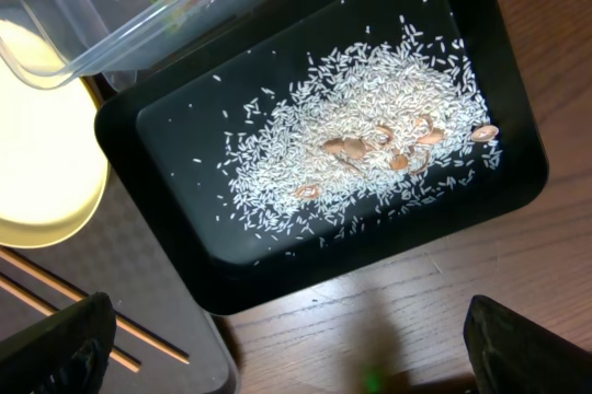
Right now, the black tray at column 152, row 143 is 235 mm from the gripper tips.
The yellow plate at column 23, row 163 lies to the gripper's left.
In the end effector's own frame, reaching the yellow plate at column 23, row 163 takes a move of 228 mm to the left, 31 mm down and 216 mm forward.
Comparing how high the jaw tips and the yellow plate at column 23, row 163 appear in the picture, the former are lower.
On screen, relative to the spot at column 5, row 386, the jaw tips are higher.
